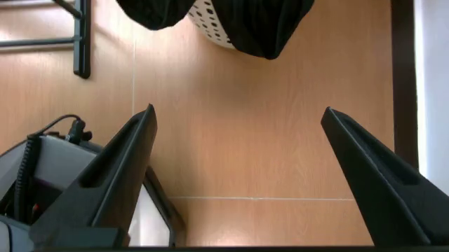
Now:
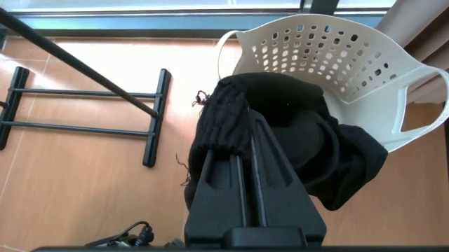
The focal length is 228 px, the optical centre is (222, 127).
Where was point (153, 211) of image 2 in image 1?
[97, 123]
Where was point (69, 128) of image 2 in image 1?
out of view
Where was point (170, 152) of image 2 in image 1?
[106, 59]
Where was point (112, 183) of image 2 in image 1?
[44, 101]
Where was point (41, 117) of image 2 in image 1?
out of view
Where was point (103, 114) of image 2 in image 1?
[15, 25]
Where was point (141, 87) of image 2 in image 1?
out of view
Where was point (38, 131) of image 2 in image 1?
out of view
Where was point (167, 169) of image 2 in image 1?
[104, 76]
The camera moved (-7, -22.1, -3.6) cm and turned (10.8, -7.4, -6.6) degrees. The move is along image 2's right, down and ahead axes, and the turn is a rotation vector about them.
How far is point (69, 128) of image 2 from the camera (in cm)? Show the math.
Match in image 1: out of view, so can't triangulate
Estimated depth ≈ 99.3 cm
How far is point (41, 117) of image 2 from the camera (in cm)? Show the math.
Match in image 1: out of view, so can't triangulate
Estimated depth ≈ 105.7 cm
